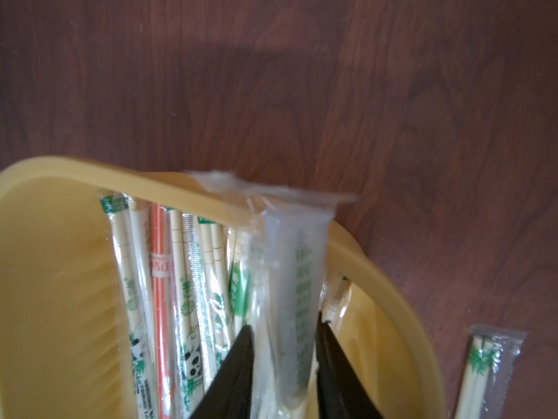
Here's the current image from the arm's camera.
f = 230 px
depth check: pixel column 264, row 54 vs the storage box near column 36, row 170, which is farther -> Pixel column 264, row 54.
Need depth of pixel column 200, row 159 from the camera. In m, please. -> 0.127 m.
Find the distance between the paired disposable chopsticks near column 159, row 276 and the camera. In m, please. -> 0.123 m.
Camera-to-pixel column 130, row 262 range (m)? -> 0.127 m.
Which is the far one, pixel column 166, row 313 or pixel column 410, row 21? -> Pixel column 166, row 313.
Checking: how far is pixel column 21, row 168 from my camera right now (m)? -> 0.078 m.
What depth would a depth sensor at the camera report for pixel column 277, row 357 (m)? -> 0.078 m.
